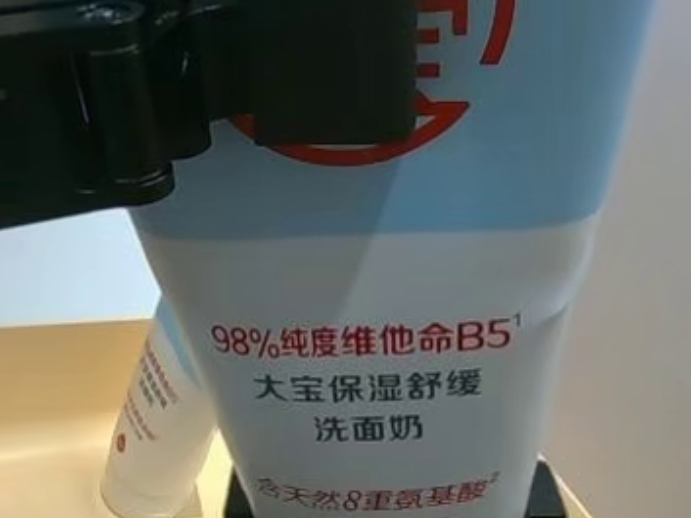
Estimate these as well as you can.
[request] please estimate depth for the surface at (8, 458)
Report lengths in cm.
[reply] 39.4 centimeters.
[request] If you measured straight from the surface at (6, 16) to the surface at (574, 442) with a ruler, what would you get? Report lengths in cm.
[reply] 40.0 centimeters.
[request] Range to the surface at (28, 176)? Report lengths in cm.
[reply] 7.5 centimeters.
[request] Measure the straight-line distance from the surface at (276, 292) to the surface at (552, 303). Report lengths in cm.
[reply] 3.5 centimeters.
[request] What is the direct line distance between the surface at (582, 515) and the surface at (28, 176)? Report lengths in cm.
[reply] 39.3 centimeters.
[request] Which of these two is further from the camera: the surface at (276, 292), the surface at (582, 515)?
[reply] The surface at (582, 515).
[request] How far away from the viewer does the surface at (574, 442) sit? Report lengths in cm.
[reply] 41.8 centimeters.
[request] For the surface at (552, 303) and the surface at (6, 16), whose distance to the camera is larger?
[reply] The surface at (552, 303).
